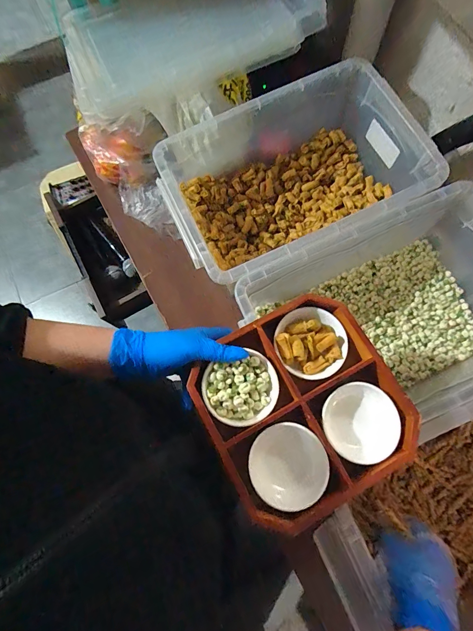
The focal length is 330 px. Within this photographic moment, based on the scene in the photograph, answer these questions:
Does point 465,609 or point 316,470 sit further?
point 465,609

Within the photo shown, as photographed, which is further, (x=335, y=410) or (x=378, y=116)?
(x=378, y=116)

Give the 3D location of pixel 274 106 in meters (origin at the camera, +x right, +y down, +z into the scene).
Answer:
(0.066, -0.361, 0.567)

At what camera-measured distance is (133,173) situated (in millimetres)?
669

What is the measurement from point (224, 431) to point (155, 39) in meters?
0.843

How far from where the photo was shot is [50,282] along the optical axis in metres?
1.650

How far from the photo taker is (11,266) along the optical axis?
167.4 centimetres

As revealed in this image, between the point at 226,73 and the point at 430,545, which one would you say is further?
the point at 226,73

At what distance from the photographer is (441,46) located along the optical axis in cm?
64.0

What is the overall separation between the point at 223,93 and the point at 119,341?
512mm

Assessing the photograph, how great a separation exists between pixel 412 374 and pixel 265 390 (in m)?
0.306

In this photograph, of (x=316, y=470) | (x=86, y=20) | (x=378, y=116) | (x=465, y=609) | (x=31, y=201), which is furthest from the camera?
(x=31, y=201)

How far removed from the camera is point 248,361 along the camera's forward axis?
0.383 meters

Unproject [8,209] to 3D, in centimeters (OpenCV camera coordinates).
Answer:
(-117.6, -54.9, 168.7)

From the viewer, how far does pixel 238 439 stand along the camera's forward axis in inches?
13.78

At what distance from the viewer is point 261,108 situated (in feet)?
1.817

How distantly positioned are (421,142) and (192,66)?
0.399m

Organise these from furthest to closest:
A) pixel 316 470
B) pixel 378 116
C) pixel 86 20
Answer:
pixel 86 20 > pixel 378 116 > pixel 316 470

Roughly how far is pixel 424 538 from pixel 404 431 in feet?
0.504

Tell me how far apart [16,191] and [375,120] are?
1.773 meters

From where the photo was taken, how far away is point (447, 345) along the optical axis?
0.561 meters

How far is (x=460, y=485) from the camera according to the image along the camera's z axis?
1.610ft

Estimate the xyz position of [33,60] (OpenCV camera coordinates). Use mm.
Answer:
(-1289, -1620, 2072)
